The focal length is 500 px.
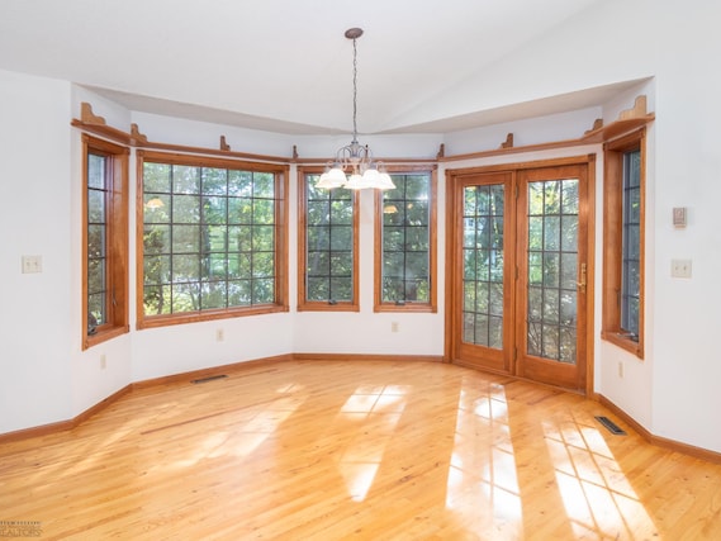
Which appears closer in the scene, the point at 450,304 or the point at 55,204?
the point at 55,204

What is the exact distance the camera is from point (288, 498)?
2.65 metres

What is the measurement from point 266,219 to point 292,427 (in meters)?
2.53

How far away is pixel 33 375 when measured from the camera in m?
3.51

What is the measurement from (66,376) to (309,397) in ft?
6.04

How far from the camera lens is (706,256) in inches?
120

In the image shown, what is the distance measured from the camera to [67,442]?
11.2ft

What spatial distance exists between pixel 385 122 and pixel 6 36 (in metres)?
3.19

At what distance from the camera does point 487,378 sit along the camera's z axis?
15.9 ft

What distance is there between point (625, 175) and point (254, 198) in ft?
11.6

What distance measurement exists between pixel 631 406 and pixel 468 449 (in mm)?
1357

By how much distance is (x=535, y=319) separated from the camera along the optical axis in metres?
4.73

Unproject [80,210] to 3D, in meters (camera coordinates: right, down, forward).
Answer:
(-2.07, -0.44, 3.72)

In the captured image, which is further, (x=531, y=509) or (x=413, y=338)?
(x=413, y=338)

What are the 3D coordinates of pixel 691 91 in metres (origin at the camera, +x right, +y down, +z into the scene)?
(2.08, -1.12, 3.07)

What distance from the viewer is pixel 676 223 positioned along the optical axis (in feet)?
10.4

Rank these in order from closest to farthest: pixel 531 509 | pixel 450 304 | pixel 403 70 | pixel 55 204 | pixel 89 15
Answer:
pixel 531 509
pixel 89 15
pixel 55 204
pixel 403 70
pixel 450 304

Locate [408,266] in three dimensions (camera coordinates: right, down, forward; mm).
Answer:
(536, -42, 5501)

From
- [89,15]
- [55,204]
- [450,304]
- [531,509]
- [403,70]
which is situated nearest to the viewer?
[531,509]

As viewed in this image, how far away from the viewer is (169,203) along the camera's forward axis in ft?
15.7

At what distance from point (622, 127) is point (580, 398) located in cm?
226

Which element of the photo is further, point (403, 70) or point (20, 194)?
point (403, 70)

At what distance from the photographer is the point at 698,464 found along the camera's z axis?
9.86 ft
